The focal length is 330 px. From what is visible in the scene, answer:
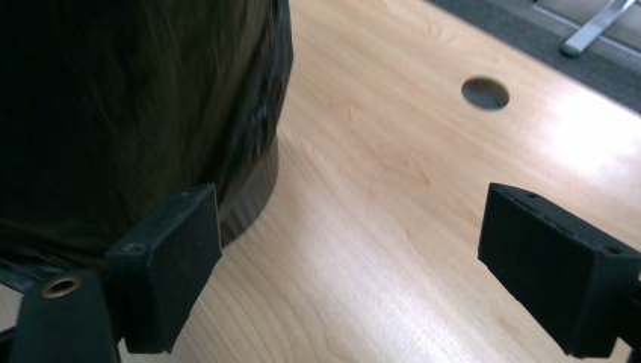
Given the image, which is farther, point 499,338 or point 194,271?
point 499,338

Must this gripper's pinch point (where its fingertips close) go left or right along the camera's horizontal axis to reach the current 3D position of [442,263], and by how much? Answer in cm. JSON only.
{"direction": "right", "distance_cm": 9.0}

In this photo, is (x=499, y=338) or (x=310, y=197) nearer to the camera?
(x=499, y=338)

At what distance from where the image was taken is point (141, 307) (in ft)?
0.203

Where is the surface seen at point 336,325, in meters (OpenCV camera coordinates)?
(0.013, 0.107, 0.243)

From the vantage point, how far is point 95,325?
1.94 inches

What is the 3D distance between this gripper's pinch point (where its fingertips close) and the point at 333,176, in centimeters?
19.3

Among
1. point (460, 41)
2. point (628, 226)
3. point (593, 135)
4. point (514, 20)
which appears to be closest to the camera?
point (628, 226)

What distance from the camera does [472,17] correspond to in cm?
139.2

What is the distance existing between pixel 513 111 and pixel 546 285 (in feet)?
1.065

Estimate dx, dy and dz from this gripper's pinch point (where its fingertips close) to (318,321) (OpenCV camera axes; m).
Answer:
(-0.010, 0.096, 0.132)

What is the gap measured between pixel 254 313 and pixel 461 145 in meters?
0.242

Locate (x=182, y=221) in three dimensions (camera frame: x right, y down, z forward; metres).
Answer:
(-0.030, 0.009, 0.072)

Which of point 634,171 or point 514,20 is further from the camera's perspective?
point 514,20

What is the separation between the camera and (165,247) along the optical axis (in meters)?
0.065

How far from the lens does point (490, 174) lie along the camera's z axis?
0.995 feet

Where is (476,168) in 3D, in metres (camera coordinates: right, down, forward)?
(0.148, -0.013, 0.306)

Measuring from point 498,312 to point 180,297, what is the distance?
0.251 m

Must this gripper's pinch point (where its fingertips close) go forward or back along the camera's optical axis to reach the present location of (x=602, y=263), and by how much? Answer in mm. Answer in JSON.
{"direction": "back", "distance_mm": 54}

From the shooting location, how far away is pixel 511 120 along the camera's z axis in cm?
33.4

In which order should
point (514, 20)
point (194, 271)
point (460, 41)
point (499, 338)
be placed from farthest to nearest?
point (514, 20)
point (460, 41)
point (499, 338)
point (194, 271)

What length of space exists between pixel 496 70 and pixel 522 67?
31 mm

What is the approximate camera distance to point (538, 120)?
333 mm

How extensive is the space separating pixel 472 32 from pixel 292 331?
394mm

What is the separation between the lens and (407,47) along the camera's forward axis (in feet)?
1.278

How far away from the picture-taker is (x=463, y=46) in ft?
1.275

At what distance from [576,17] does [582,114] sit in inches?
57.85
